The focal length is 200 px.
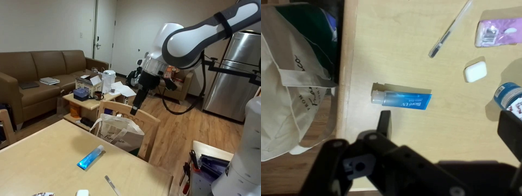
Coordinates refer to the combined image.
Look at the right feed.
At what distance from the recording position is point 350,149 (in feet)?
0.37

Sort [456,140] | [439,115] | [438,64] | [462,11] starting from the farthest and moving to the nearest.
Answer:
[456,140] → [439,115] → [438,64] → [462,11]

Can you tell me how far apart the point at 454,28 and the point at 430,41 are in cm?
5.9

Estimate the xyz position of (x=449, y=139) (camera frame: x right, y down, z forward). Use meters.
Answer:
(0.179, 0.128, 0.603)

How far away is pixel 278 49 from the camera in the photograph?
1.450 ft

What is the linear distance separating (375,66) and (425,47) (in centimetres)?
12.1

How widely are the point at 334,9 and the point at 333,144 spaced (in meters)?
0.77

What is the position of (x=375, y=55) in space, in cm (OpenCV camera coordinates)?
(-3.5, -9.5, 44.6)

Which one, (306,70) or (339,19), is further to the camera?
(339,19)

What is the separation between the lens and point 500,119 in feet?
0.51

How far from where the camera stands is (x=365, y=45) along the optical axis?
0.43 meters

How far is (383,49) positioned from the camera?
44.0 centimetres

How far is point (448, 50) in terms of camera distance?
45.7 cm

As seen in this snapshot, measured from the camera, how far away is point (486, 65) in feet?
1.60

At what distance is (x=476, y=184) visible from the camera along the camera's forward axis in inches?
3.17

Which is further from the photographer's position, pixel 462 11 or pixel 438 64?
pixel 438 64

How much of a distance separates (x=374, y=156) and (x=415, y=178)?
0.03 meters

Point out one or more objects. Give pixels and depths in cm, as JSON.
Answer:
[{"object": "white case", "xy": [476, 71], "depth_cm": 47.0}, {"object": "blue tube", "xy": [406, 100], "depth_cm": 49.2}, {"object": "blue tub", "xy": [511, 95], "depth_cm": 47.6}, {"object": "purple packet", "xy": [502, 31], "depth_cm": 42.1}, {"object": "pen", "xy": [450, 29], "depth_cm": 43.1}]
